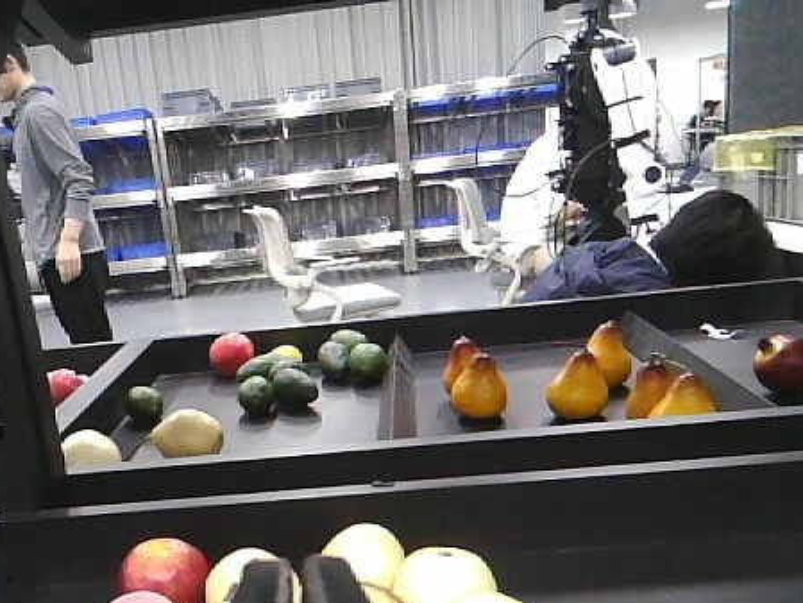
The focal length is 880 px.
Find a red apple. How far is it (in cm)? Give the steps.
Location: (787, 362)
Endpoints: (788, 333), (788, 394)
Size in the image = 394 - 333 = 61 px
True size: about 7.8 cm
Depth = focal length * true size / size in the image = 880 * 7.8 / 61 = 112.5 cm
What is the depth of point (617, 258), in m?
1.70
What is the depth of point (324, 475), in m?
0.92
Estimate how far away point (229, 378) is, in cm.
154.9
